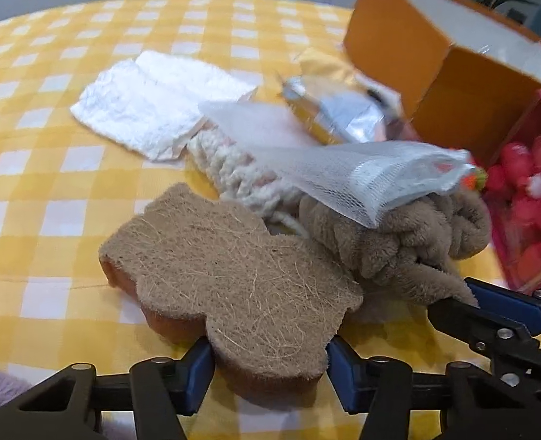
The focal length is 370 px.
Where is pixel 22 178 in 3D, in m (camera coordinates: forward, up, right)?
(0.216, 0.035, -0.177)

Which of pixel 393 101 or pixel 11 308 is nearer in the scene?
pixel 11 308

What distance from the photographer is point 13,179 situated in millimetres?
214

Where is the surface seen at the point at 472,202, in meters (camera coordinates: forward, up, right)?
(0.193, 0.013, 0.120)

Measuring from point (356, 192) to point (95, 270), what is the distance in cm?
14.5

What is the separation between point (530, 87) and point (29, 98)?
43.0 centimetres

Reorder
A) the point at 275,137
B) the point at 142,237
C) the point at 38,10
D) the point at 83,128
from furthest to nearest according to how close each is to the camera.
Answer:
the point at 38,10
the point at 83,128
the point at 275,137
the point at 142,237

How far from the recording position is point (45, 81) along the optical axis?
0.29 m

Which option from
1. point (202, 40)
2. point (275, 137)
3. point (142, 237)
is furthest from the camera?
point (202, 40)

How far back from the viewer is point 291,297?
0.14 m

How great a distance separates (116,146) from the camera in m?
0.24

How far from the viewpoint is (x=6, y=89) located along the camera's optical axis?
0.909ft

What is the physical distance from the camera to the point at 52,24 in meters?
0.37

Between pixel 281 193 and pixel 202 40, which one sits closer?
pixel 281 193

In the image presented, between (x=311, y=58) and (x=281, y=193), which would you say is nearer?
(x=281, y=193)

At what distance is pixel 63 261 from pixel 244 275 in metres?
0.12

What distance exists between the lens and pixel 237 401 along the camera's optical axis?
16.0 centimetres

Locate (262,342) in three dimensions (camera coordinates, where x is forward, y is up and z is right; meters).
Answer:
(0.123, -0.043, -0.003)

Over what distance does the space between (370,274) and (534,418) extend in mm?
102

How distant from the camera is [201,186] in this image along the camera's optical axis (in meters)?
0.23

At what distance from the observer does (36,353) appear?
0.498 ft

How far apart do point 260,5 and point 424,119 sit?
13.24 inches

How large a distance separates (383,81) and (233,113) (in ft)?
0.56
